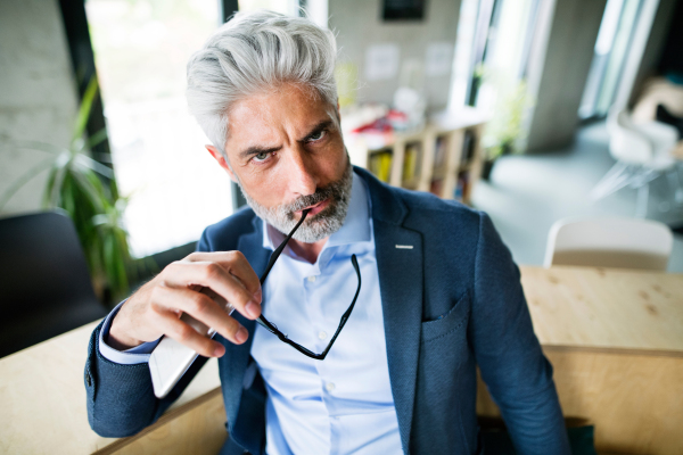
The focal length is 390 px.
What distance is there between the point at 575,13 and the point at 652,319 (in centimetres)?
488

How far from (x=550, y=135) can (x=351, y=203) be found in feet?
17.7

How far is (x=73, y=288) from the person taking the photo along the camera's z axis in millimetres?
1668

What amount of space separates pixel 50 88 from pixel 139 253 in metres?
1.02

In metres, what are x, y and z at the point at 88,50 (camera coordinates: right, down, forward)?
(-1.33, -0.93, 2.04)

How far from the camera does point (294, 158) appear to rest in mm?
793

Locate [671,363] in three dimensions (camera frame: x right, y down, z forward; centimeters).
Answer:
(91, 37, 106)

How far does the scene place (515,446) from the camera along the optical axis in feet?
3.40

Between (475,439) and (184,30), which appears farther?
(184,30)

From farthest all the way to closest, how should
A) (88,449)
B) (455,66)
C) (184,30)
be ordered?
(455,66)
(184,30)
(88,449)

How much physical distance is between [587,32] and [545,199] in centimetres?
258

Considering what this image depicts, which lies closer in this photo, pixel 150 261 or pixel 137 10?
pixel 137 10

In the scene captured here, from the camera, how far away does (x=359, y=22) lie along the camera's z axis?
300 cm

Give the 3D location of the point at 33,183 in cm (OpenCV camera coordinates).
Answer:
(-163, -23, 205)

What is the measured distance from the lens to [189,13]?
243cm

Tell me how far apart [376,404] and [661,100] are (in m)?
6.45

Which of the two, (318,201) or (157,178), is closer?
(318,201)

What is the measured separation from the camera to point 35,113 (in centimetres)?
194

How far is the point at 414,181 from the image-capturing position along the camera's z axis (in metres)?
3.29

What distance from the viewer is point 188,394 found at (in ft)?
3.20

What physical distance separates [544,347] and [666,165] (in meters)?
3.78

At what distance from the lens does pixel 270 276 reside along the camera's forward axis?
1.00m

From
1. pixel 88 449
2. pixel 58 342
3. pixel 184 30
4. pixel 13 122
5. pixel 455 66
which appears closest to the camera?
pixel 88 449
